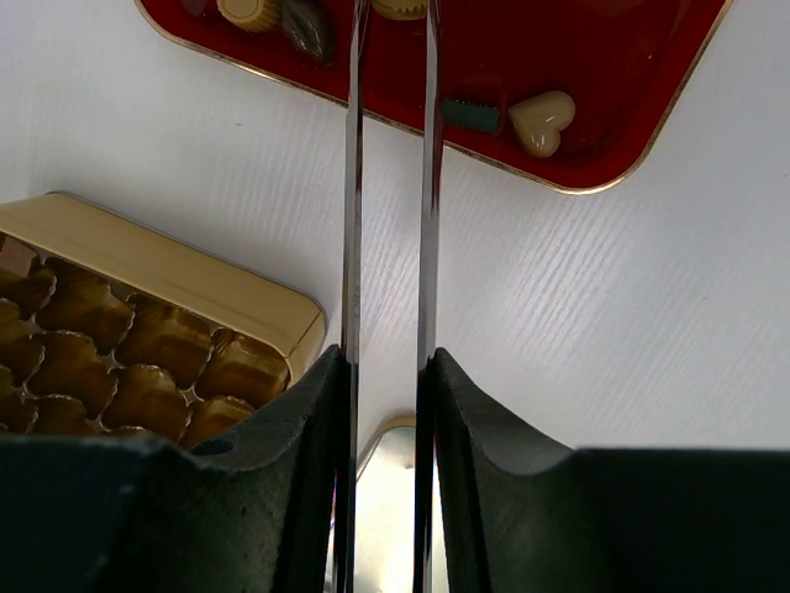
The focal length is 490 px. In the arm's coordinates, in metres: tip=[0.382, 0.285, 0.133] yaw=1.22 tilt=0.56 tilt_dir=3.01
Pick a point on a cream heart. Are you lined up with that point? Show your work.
Cream heart: pixel (538, 117)
Spot straight below the gripper: (420, 261)
Gap right in the picture ≈ 0.051 m
Gap up in the picture ≈ 0.072 m
Picture right, in the arm's axes = (cos(yaw), sin(yaw)) = (cos(1.22), sin(1.22)) = (0.344, 0.939)
Picture up, in the arm's axes = (-sin(yaw), cos(yaw)) = (-0.939, 0.344)
Move = gap right · picture right + gap up · picture up = 0.051 · (0.344, 0.939) + 0.072 · (-0.939, 0.344) = (-0.050, 0.073) m
Goal = tip + move = (0.382, 0.285) + (-0.050, 0.073) = (0.332, 0.358) m
Distance to move = √((-0.050)² + 0.073²) = 0.088 m
Lined up (within 0.02 m)? 0.088 ≥ 0.02, so no
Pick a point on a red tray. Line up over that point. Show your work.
Red tray: pixel (623, 56)
Spot straight below the gripper: (420, 261)
Gap right in the picture ≈ 0.087 m
Gap up in the picture ≈ 0.098 m
Picture right, in the arm's axes = (cos(yaw), sin(yaw)) = (cos(1.22), sin(1.22)) = (0.344, 0.939)
Picture up, in the arm's axes = (-sin(yaw), cos(yaw)) = (-0.939, 0.344)
Move = gap right · picture right + gap up · picture up = 0.087 · (0.344, 0.939) + 0.098 · (-0.939, 0.344) = (-0.062, 0.115) m
Goal = tip + move = (0.382, 0.285) + (-0.062, 0.115) = (0.320, 0.400) m
Distance to move = √((-0.062)² + 0.115²) = 0.131 m
Lined up before moving (within 0.02 m)? 0.131 ≥ 0.02, so no
